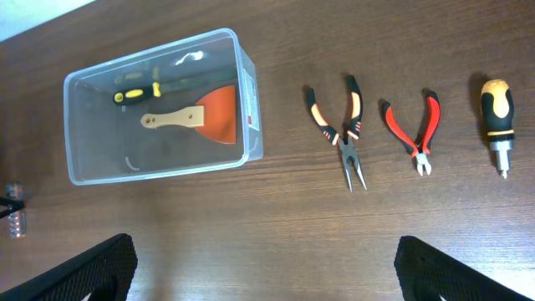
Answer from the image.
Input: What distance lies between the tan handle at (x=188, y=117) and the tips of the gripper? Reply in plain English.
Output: My estimate: 0.399 meters.
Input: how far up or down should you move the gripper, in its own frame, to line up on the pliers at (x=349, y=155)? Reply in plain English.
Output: Move 0.097 meters down.
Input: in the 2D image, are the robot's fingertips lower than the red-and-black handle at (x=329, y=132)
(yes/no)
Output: Yes.
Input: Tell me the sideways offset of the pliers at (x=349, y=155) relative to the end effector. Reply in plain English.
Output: Best guess: 0.119 meters right.
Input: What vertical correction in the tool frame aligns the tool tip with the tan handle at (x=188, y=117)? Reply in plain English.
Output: Move 0.070 meters down.
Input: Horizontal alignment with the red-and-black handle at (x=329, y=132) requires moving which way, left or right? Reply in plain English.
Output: The red-and-black handle at (x=329, y=132)? right.
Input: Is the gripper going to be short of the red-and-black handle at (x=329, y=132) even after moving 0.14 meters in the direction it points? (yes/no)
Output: Yes.
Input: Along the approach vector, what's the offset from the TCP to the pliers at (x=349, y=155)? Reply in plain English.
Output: The pliers at (x=349, y=155) are 0.278 meters ahead.
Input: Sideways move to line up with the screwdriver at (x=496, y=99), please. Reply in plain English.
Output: 0.275 meters right, more or less.
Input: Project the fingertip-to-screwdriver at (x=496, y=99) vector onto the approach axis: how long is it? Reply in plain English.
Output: About 0.247 meters, forward only.
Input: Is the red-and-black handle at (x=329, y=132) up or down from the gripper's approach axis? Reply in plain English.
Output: The gripper should go down.
